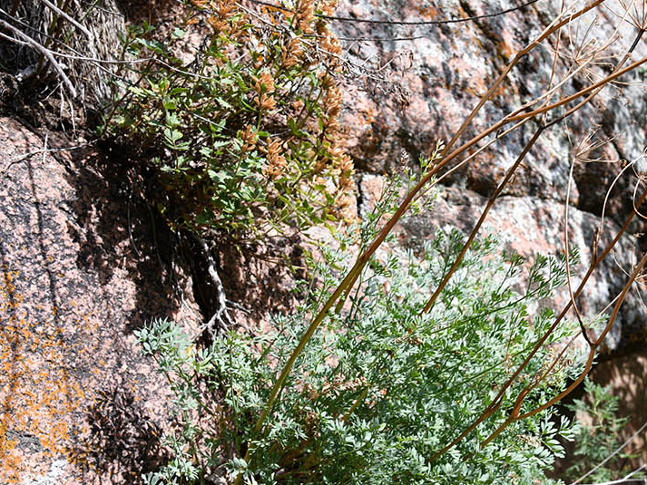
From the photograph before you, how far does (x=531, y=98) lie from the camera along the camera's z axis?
10.5 ft

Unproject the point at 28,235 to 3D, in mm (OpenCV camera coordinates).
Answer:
(-673, -15, 2007)

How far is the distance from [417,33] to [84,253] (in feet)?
4.99

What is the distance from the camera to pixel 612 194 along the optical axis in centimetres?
359

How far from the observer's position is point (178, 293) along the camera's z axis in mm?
2233

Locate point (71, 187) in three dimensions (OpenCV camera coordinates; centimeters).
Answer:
(-62, -13, 215)

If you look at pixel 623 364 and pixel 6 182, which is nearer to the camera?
pixel 6 182

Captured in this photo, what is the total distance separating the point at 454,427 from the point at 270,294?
0.74 metres

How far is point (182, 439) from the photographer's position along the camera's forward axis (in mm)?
1904

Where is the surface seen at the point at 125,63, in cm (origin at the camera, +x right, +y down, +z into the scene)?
(-47, -43, 208)

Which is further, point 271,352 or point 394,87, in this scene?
point 394,87

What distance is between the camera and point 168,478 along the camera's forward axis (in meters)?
1.81

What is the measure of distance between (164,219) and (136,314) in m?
0.30

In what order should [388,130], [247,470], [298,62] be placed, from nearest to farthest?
[247,470], [298,62], [388,130]

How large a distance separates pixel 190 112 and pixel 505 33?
1.65 metres

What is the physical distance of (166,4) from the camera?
254 cm

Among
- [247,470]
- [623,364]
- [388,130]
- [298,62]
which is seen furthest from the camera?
[623,364]

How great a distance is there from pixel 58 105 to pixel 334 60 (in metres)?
0.74

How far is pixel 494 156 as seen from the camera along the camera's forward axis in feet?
9.98

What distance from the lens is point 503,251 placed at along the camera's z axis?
212 cm

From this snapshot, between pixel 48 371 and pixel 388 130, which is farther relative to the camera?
pixel 388 130

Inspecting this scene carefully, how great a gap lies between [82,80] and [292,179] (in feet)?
1.97

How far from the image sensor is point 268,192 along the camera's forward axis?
86.6 inches
